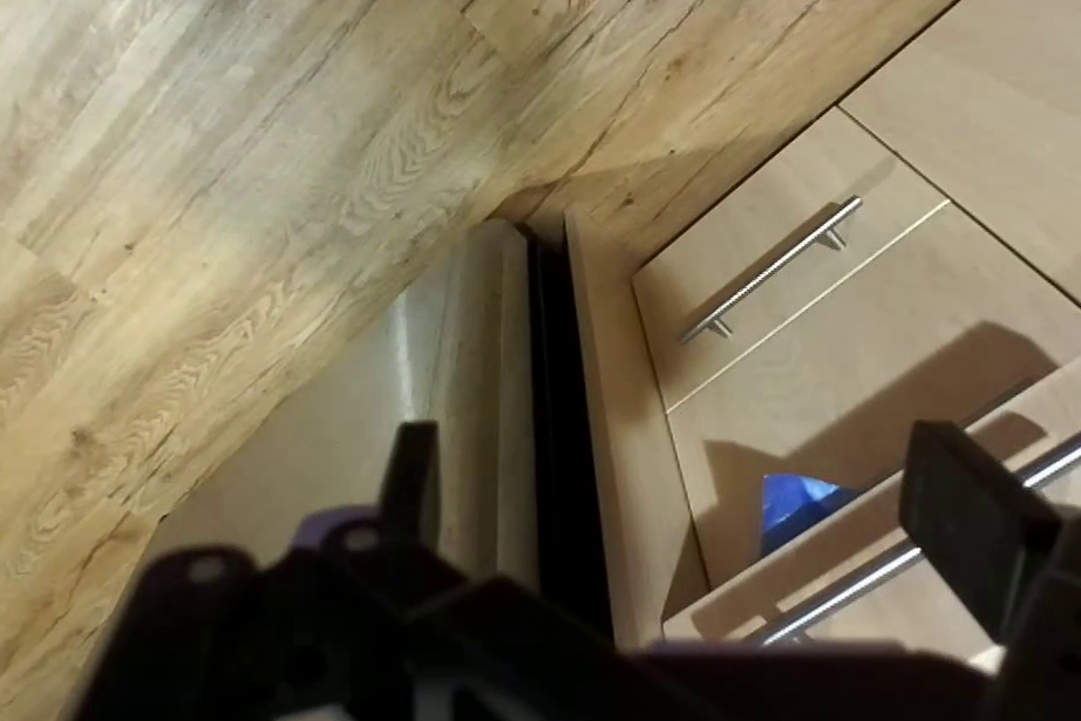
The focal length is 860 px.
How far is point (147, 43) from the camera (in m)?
1.00
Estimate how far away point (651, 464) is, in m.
0.68
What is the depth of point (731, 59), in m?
1.01
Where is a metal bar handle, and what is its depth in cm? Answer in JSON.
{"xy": [821, 235], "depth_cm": 76.2}
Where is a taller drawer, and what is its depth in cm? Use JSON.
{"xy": [806, 176], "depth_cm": 88.9}
